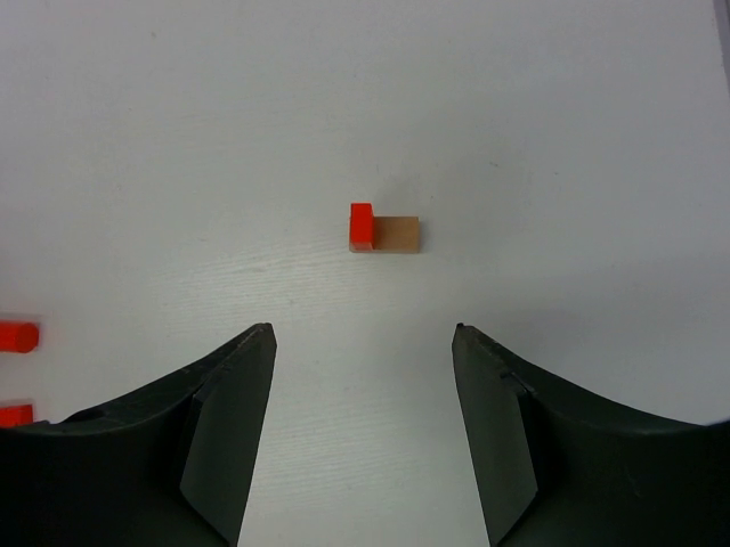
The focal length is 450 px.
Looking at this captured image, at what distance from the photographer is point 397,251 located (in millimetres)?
328

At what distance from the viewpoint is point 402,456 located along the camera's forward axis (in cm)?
33.7

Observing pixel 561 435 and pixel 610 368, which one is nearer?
pixel 561 435

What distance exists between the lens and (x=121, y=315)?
1.179 feet

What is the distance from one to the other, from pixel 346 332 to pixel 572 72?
0.862 ft

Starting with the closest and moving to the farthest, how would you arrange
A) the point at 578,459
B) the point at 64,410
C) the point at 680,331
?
the point at 578,459, the point at 680,331, the point at 64,410

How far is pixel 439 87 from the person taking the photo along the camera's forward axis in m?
0.347

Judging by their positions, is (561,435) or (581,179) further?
(581,179)

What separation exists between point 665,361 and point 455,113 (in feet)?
0.790

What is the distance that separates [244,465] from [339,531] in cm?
26.5

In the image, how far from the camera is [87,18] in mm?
373

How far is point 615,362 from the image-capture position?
0.327 meters

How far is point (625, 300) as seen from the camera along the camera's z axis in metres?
0.329

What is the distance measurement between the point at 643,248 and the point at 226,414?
0.334 meters

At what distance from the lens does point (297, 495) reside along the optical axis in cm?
34.2

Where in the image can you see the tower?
[381,231]

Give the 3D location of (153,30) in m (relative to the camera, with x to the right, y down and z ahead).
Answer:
(-0.172, -0.200, 0.368)

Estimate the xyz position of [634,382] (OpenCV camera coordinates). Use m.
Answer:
(0.200, 0.081, 0.325)
